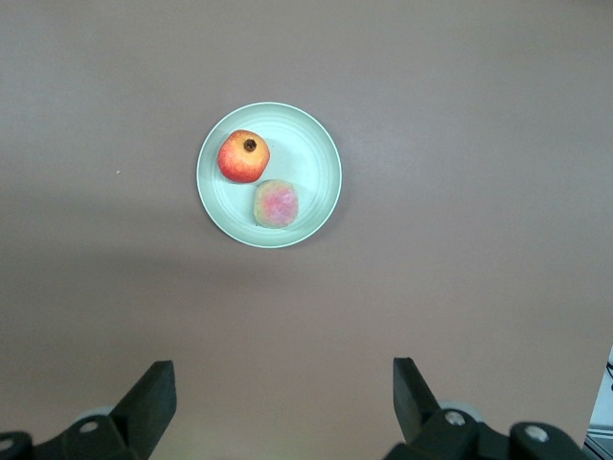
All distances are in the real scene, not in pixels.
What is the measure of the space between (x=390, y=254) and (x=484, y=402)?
0.337 metres

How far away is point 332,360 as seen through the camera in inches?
25.47

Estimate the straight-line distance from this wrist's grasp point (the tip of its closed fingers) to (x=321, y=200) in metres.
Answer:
0.447

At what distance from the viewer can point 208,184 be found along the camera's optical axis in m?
0.578

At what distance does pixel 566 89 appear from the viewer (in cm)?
60.1

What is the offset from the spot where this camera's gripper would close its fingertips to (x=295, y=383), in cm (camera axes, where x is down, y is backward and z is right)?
(20.8, -48.5, -1.2)

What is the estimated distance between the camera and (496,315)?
0.653 meters

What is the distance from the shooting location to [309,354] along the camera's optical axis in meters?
0.643

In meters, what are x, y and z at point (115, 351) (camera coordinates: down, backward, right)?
(0.202, -0.622, -0.327)

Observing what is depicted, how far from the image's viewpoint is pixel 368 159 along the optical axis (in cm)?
60.1

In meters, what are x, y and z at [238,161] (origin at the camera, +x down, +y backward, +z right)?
(-0.096, -0.510, -0.097)

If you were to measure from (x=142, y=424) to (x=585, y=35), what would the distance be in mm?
781

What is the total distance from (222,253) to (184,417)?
11.83 inches

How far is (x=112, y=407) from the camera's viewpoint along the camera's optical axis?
0.633m

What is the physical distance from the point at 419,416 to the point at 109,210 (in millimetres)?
599

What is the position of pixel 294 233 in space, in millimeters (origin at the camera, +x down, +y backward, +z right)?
(3, -596, -23)

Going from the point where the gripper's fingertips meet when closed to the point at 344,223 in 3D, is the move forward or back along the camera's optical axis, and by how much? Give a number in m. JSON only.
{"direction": "forward", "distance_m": 0.451}

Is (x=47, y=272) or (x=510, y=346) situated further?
(x=510, y=346)

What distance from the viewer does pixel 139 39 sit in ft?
1.818

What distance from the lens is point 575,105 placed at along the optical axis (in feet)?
1.987

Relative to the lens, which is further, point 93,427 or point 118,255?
point 118,255

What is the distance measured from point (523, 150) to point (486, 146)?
0.066 m

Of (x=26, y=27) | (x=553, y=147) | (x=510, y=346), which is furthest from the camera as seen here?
(x=510, y=346)

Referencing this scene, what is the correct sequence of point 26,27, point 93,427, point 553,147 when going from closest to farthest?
point 93,427, point 26,27, point 553,147

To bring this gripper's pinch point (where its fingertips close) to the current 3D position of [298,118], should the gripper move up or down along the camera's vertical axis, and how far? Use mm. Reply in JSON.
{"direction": "up", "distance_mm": 235}

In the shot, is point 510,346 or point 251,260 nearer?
point 251,260

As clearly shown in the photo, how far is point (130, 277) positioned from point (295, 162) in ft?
1.080
